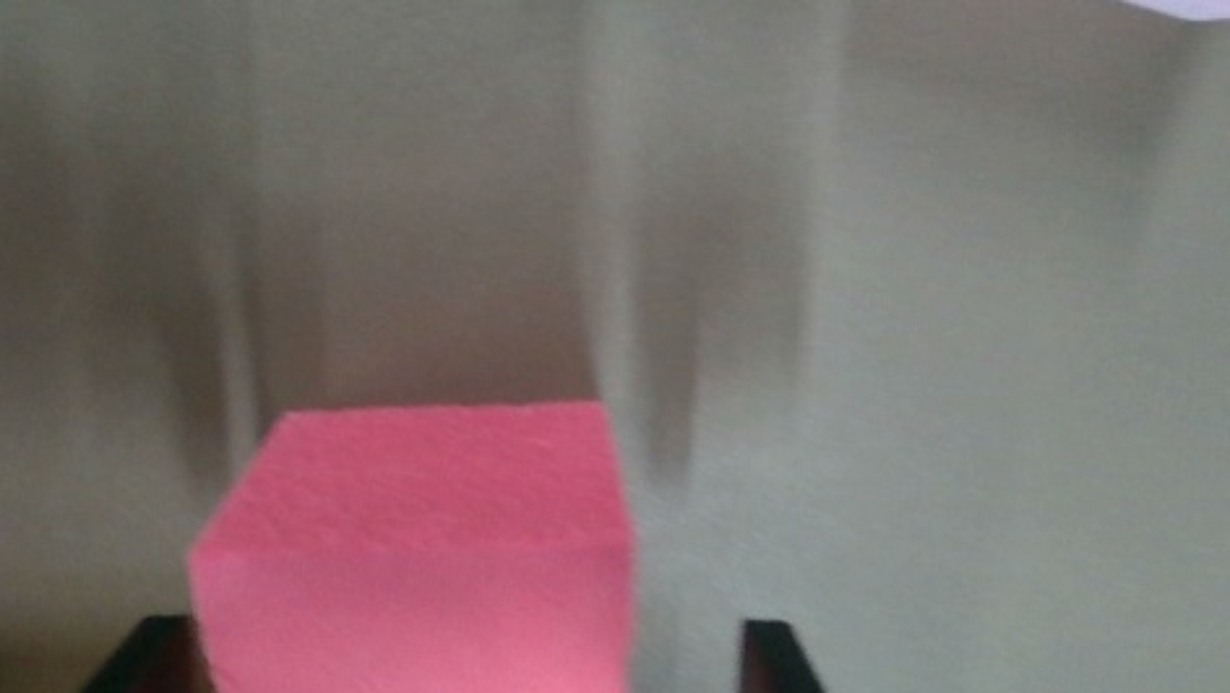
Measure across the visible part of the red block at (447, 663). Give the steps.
Actual span ≈ 5.2 cm
Opposite edges: (212, 669), (626, 659)
Apparent span = √((626 − 212)² + (669 − 659)²) = 414 px
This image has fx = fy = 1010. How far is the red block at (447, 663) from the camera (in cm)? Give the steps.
Depth = focal length × actual span ÷ apparent span = 1010 × 5.2 ÷ 414 = 12.7 cm
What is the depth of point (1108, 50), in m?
0.18
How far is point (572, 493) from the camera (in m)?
0.14
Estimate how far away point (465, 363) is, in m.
0.19
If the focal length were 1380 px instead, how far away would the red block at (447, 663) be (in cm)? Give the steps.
Depth = focal length × actual span ÷ apparent span = 1380 × 5.2 ÷ 414 = 17.3 cm
